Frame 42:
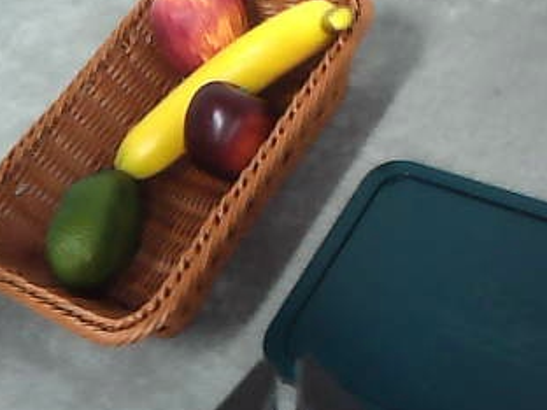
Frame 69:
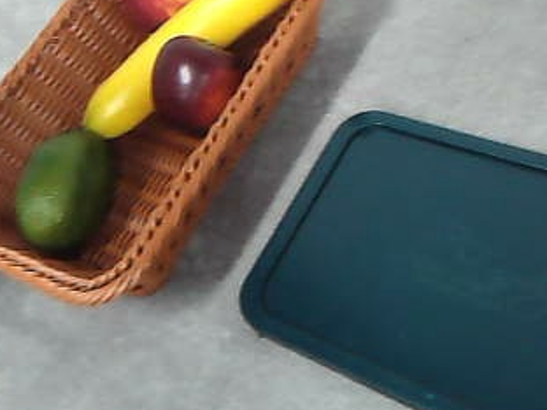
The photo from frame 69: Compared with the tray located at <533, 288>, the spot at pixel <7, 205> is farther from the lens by 14.4 cm.
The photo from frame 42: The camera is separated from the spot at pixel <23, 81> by 71.1 cm.
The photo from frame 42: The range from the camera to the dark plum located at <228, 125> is 49.2 cm.
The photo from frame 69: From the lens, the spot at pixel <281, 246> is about 47.6 cm away.
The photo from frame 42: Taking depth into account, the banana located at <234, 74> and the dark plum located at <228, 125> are 5.5 cm apart.
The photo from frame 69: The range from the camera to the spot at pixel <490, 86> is 49.3 cm.
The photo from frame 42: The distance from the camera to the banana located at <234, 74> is 53.1 cm.
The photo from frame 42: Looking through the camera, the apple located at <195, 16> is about 56.3 cm away.
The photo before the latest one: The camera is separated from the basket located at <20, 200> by 55.9 cm.
